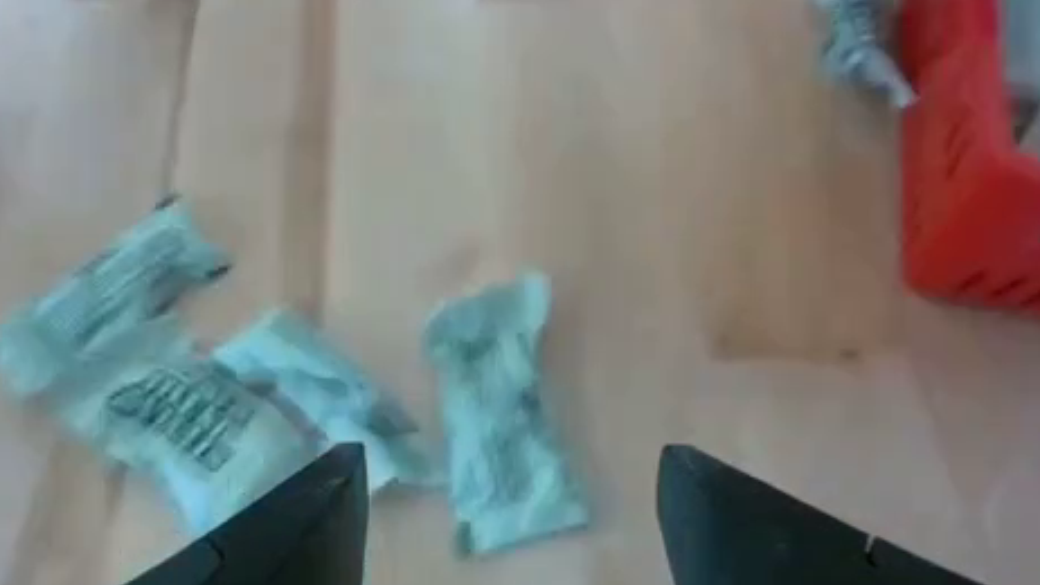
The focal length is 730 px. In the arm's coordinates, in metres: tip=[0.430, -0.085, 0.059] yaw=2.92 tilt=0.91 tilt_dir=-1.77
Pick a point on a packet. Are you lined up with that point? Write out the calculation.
Packet: at (516, 498)
Where the gripper would land if lowered straight down: (509, 552)
Error right in the image ≈ 0.002 m
Error up in the image ≈ 0.010 m
Image right, in the arm's axes = (cos(yaw), sin(yaw)) = (cos(2.92), sin(2.92)) = (-0.976, 0.220)
Image up, in the arm's axes = (-sin(yaw), cos(yaw)) = (-0.220, -0.976)
Move = error right × image right + error up × image up = 0.002 × (-0.976, 0.220) + 0.010 × (-0.220, -0.976) = (-0.004, -0.009) m
Goal = tip + move = (0.430, -0.085) + (-0.004, -0.009) = (0.426, -0.094) m
Distance to move = √((-0.004)² + (-0.009)²) = 0.010 m
Lined up (within 0.02 m)? 0.010 < 0.02, so yes
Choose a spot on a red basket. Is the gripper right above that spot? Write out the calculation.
Red basket: at (1032, 230)
Where the gripper would land if lowered straight down: (509, 552)
Error right in the image ≈ 0.092 m
Error up in the image ≈ 0.042 m
Image right, in the arm's axes = (cos(yaw), sin(yaw)) = (cos(2.92), sin(2.92)) = (-0.976, 0.220)
Image up, in the arm's axes = (-sin(yaw), cos(yaw)) = (-0.220, -0.976)
Move = error right × image right + error up × image up = 0.092 × (-0.976, 0.220) + 0.042 × (-0.220, -0.976) = (-0.099, -0.021) m
Goal = tip + move = (0.430, -0.085) + (-0.099, -0.021) = (0.331, -0.106) m
Distance to move = √((-0.099)² + (-0.021)²) = 0.101 m
Lined up (within 0.02 m)? 0.101 ≥ 0.02, so no
